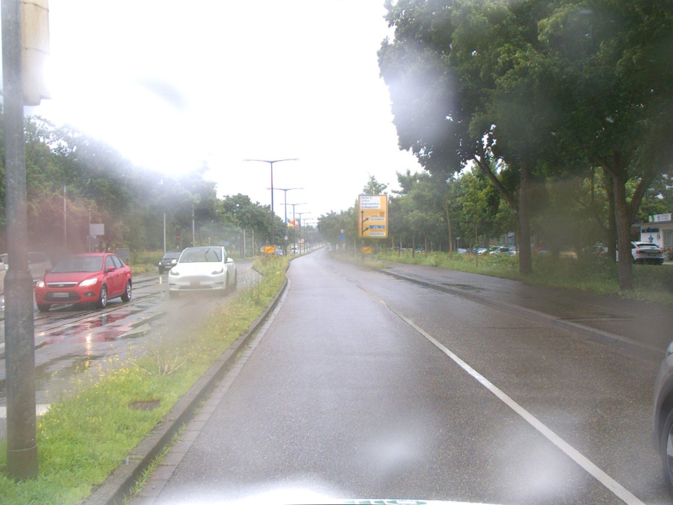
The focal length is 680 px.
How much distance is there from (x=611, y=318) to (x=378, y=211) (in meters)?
55.9

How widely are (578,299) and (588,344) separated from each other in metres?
7.51

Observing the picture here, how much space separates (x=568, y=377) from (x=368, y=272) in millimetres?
56249

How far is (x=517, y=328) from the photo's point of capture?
13.8 m

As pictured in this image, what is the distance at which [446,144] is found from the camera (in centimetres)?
3098

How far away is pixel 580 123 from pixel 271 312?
11.1 m

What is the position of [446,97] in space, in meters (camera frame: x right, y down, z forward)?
(4.18, -5.59, 25.68)

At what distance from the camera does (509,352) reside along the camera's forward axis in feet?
34.2

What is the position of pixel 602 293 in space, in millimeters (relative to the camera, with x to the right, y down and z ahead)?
(8121, 1178, 20700)

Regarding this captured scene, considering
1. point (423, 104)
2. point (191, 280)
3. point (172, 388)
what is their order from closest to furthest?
1. point (172, 388)
2. point (191, 280)
3. point (423, 104)

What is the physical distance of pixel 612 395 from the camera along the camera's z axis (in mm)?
7374

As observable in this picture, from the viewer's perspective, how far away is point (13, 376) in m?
3.11

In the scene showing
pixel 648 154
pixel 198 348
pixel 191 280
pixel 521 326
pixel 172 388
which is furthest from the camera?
pixel 191 280

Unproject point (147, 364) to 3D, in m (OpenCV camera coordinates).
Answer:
(-2.23, 1.26, 8.02)

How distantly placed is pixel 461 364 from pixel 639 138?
14510mm

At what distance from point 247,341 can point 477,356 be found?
343 cm

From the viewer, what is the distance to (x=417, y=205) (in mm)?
59756

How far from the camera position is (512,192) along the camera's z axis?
33308 millimetres

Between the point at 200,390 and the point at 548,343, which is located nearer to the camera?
the point at 200,390

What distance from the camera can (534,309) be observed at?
16.2 m

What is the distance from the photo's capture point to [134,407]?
5.76 metres

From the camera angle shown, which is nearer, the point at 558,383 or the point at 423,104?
the point at 558,383

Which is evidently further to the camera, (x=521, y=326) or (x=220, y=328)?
(x=521, y=326)
